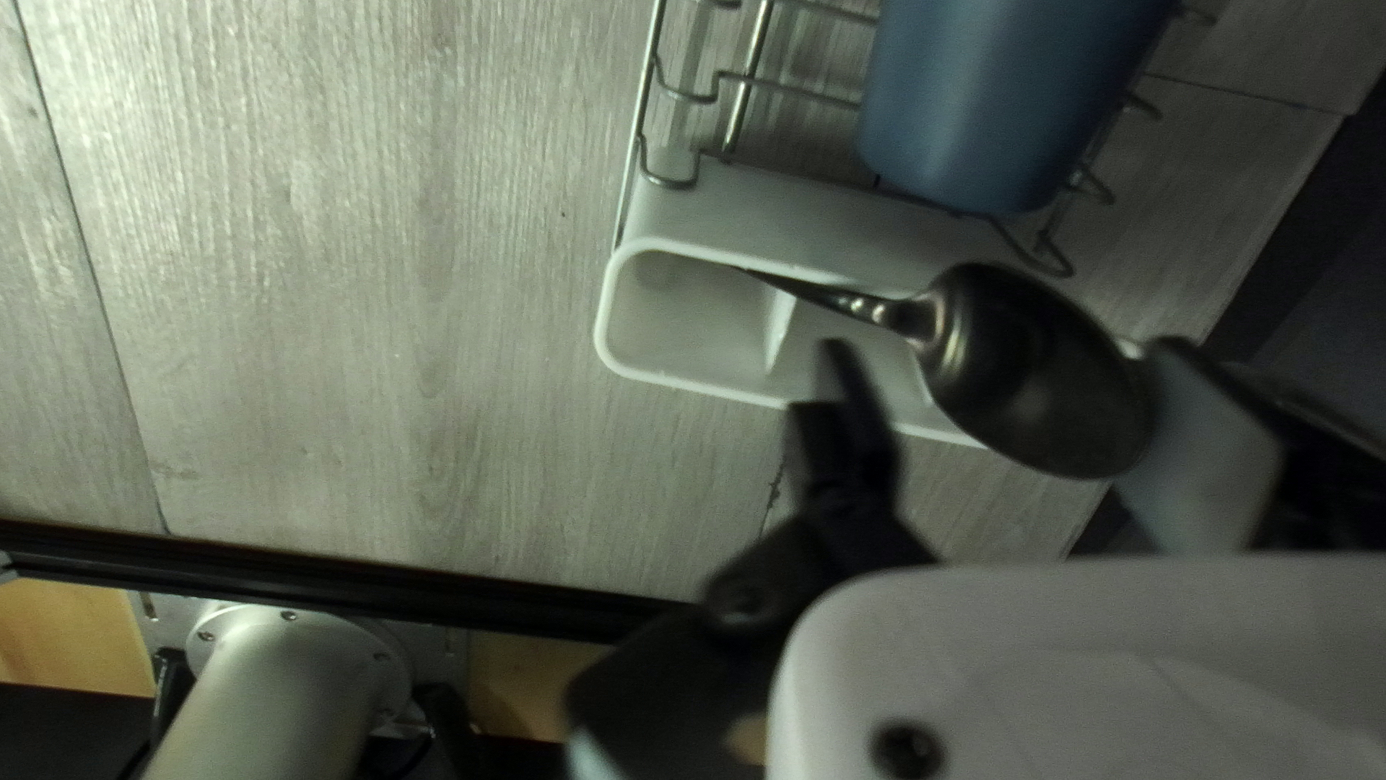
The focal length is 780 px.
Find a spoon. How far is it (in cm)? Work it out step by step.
Pixel: (1032, 378)
Endpoints: (927, 386), (1011, 271)
Size in pixels = √((1011 − 927)² + (386 − 271)²) = 142 px
Real size ≈ 2.8 cm
Distance from the camera = focal length × real size / size in pixels = 780 × 2.8 / 142 = 15.4 cm
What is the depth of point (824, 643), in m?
0.078
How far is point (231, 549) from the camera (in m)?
0.417
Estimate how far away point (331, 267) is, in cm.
32.0
